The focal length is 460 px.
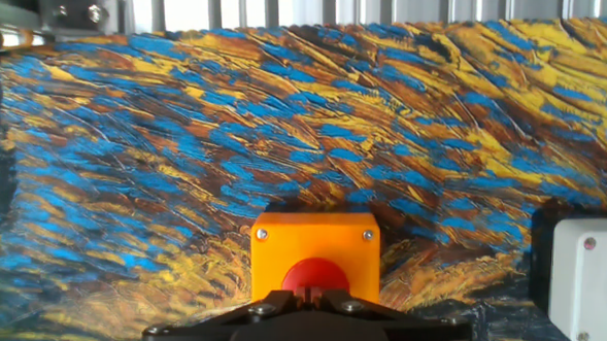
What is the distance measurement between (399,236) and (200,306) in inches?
6.24

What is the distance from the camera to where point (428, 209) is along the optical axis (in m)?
0.34

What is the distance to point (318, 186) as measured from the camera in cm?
33.8

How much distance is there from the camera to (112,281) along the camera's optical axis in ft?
1.17

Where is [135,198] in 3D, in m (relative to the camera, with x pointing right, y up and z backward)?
(-0.123, -0.020, -0.347)

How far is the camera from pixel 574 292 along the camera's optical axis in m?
0.27

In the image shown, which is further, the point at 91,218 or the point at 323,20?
the point at 91,218

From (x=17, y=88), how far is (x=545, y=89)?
0.37m

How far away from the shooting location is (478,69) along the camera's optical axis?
1.047 feet

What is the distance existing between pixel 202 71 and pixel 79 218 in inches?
5.64

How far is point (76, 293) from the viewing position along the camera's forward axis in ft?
1.18

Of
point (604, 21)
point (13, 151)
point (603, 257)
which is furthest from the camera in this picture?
point (13, 151)

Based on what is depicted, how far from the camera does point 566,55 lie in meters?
0.31

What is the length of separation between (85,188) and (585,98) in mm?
362

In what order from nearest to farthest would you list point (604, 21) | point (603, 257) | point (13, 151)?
point (603, 257)
point (604, 21)
point (13, 151)

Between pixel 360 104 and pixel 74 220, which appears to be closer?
pixel 360 104

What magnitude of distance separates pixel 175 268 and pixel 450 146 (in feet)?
0.72

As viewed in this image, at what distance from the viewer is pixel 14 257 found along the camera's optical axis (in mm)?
359

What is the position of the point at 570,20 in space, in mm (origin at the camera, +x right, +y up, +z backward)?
(180, 102, -310)

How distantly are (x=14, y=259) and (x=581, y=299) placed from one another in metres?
0.39

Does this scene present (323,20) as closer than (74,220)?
Yes

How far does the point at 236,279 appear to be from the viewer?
0.35 metres

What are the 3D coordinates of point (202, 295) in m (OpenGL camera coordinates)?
(-0.076, -0.094, -0.354)
